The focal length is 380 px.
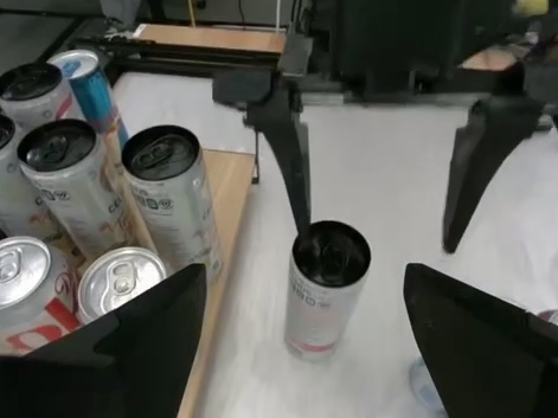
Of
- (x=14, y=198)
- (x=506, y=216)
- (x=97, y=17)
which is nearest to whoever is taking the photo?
(x=14, y=198)

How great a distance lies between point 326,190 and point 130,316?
45.2cm

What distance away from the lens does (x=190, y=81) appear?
661 millimetres

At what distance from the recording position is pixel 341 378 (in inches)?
14.20

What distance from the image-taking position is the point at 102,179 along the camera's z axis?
0.909ft

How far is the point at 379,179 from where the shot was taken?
526mm

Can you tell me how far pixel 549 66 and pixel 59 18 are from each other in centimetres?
318.0

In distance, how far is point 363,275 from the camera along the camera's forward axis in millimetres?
252

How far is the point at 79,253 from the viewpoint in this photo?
1.202 feet

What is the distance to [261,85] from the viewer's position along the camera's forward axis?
198mm

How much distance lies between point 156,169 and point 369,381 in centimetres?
27.3

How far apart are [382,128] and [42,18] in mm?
2941

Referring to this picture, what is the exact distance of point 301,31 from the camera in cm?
73.1

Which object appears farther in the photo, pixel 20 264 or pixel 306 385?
pixel 306 385

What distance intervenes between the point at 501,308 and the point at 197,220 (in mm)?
239

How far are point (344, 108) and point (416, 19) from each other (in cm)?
48.7

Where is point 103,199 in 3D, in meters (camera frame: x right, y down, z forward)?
(-0.133, -0.007, 0.286)

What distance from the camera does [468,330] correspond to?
0.253 ft

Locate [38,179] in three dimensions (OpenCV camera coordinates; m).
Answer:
(-0.163, -0.020, 0.253)

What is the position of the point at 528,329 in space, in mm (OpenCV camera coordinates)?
(44, 21, 67)

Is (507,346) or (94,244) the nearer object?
(507,346)

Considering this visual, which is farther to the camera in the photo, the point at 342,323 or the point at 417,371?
the point at 417,371

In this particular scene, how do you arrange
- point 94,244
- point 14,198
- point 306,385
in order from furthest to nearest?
point 306,385 > point 94,244 > point 14,198
